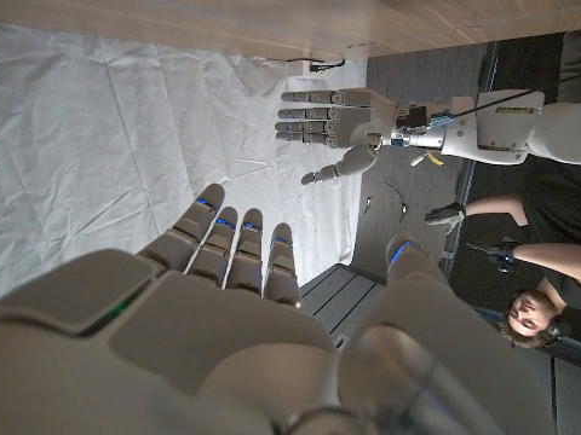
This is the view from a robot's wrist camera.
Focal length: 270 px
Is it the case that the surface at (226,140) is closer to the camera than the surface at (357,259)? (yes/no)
Yes.
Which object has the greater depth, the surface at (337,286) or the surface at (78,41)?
The surface at (337,286).
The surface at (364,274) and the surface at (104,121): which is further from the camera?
The surface at (364,274).
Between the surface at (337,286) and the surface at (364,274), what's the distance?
0.33 metres.
